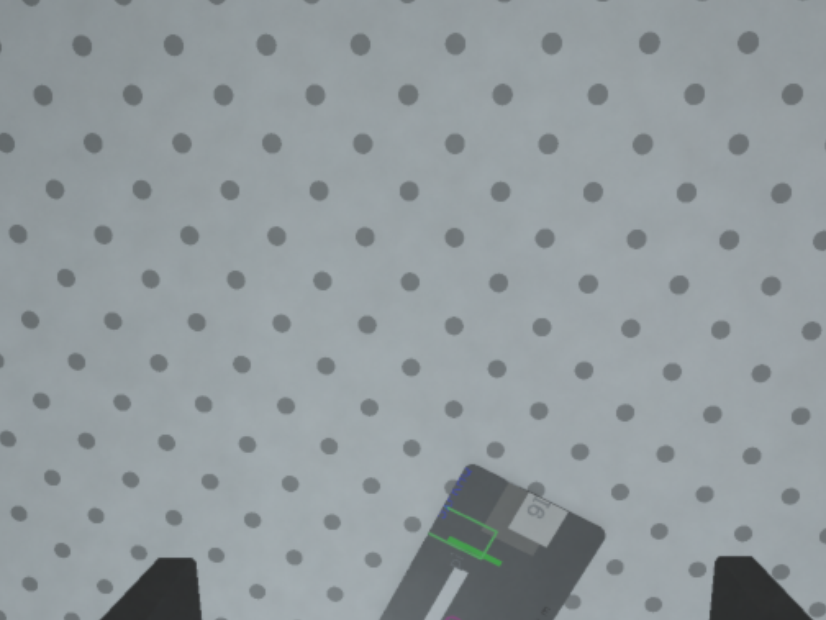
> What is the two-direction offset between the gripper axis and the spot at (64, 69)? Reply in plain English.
To point right at the spot at (64, 69), I need to shift 11.8 cm left and 10.4 cm up.
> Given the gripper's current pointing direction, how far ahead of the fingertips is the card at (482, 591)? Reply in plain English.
The approach-axis offset between the TCP and the card at (482, 591) is 10.7 cm.
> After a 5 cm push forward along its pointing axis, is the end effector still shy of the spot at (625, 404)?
yep
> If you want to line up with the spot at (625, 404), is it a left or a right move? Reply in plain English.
From the hand's current position, the spot at (625, 404) is to the right.
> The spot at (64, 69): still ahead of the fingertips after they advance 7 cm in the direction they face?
yep
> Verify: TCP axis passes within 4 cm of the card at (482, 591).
nope
